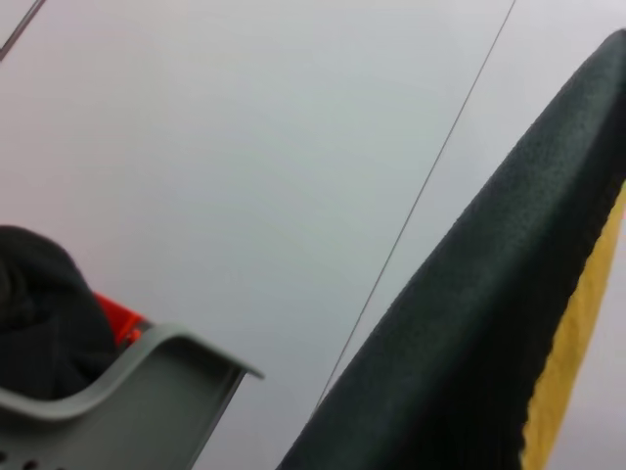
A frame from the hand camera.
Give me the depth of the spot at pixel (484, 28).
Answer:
Around 27.3 inches.
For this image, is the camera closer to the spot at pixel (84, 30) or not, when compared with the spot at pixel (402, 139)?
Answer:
Yes.
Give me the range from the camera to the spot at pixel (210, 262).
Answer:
Around 18.9 inches.
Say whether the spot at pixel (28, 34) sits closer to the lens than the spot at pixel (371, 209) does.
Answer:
Yes.
